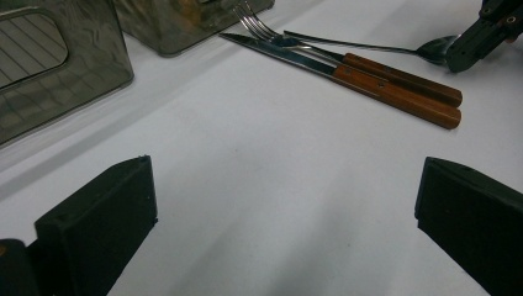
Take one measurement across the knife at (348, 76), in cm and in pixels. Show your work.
True size ≈ 18.6 cm
Edges: (245, 36), (460, 121)
Size in the image = √((460 - 245)² + (121 - 36)²) = 231 px
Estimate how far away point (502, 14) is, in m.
0.212
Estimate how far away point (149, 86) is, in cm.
19.3
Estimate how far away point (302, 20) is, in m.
0.282
